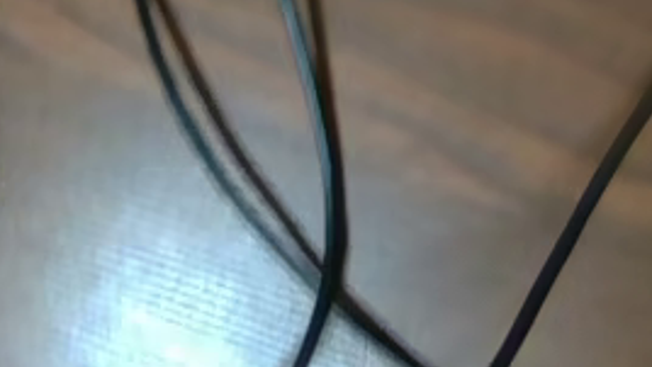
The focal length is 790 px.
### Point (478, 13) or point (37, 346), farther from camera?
point (37, 346)

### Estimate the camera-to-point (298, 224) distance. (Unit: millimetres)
around 261 mm

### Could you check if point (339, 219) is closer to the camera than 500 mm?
yep

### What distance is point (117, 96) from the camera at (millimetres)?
around 261 mm

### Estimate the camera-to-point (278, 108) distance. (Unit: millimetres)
around 254 mm

